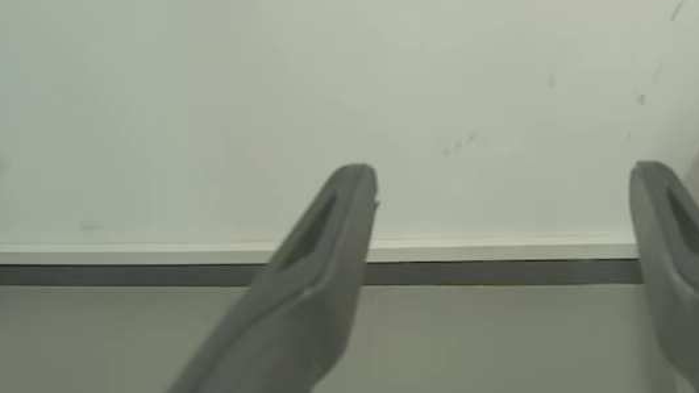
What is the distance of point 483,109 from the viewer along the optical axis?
25.41 inches

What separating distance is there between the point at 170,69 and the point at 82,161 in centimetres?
18.5

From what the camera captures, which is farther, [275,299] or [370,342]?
[370,342]

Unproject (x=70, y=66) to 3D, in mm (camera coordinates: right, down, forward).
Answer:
(-290, -141, 762)

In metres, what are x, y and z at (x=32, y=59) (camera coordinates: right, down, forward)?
(-0.331, -0.149, 0.772)

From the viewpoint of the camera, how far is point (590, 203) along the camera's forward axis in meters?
0.670

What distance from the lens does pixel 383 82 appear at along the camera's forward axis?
66.3 cm

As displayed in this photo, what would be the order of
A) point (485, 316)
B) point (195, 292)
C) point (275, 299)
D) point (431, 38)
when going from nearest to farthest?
point (275, 299) → point (431, 38) → point (485, 316) → point (195, 292)

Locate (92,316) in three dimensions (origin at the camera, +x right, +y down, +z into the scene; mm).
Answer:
(-314, 149, 909)

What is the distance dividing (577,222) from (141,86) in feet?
1.638

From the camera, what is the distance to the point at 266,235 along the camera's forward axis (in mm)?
828

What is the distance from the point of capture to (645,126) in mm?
599

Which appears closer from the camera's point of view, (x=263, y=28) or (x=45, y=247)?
(x=263, y=28)

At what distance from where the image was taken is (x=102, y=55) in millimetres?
742

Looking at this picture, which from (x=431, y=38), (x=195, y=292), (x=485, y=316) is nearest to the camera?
(x=431, y=38)

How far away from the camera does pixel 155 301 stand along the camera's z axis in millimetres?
906

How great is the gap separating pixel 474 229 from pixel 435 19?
0.841 feet

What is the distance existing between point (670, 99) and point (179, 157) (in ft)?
1.807

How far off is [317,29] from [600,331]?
1.461 ft

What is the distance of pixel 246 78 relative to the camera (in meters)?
0.707

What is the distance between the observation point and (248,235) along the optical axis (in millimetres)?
837

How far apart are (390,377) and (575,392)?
202 millimetres

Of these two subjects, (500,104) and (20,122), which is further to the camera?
(20,122)
